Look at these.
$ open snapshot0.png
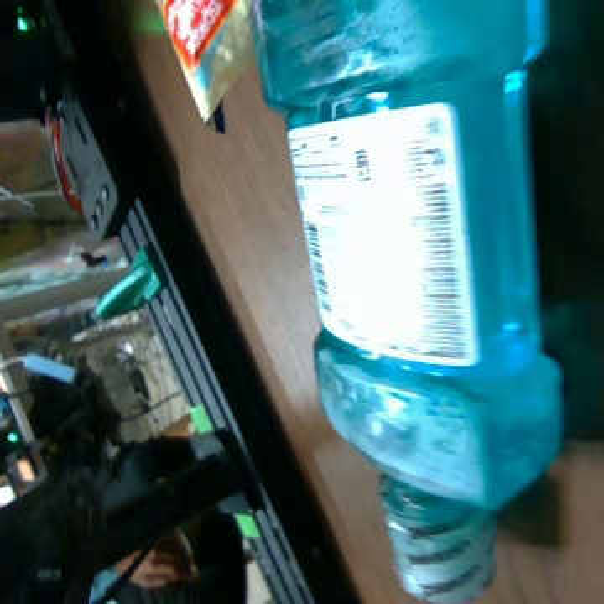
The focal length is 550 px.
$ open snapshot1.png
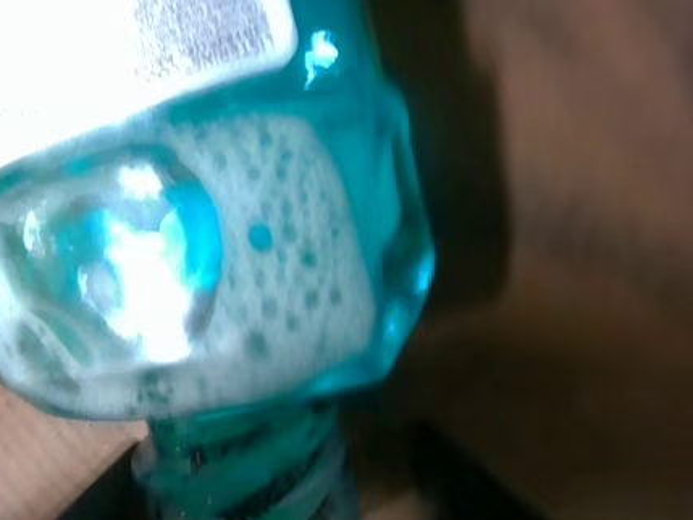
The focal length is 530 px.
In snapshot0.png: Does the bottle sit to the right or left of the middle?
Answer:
Right
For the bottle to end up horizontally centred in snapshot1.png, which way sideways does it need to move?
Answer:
Right
